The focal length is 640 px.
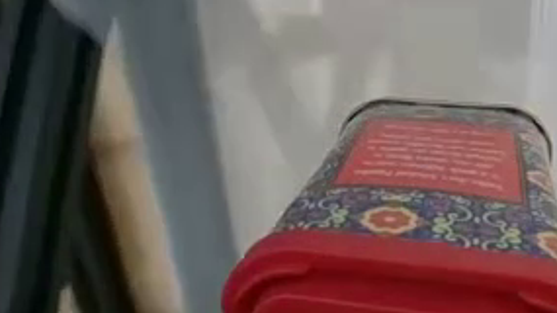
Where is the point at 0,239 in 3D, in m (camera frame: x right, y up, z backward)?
(-0.067, -0.020, -0.157)

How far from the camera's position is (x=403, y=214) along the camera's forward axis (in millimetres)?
82

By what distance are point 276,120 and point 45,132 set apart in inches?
4.50

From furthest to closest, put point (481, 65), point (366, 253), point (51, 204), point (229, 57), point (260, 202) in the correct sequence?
point (260, 202), point (229, 57), point (481, 65), point (51, 204), point (366, 253)

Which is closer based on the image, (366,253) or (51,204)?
(366,253)

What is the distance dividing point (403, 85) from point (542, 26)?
5.4 cm

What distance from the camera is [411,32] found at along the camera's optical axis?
0.24 m

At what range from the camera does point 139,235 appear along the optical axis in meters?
0.31

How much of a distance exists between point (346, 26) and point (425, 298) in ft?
0.61

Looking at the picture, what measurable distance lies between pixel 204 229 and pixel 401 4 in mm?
131

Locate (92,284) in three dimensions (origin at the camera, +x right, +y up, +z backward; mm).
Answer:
(-87, -60, -299)

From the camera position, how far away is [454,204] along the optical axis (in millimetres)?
85

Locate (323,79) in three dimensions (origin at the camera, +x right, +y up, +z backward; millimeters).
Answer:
(18, 30, -255)

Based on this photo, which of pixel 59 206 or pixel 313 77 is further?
pixel 313 77

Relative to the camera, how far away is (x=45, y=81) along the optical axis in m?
0.17

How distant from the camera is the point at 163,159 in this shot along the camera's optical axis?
0.919 feet

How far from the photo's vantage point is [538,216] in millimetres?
84

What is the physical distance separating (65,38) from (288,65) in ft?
0.33

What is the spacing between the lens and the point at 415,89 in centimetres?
24.8

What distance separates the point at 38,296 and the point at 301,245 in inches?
4.20

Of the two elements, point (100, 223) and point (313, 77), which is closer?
point (313, 77)

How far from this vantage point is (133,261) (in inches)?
12.37

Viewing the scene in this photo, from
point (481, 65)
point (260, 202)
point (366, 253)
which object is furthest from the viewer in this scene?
point (260, 202)
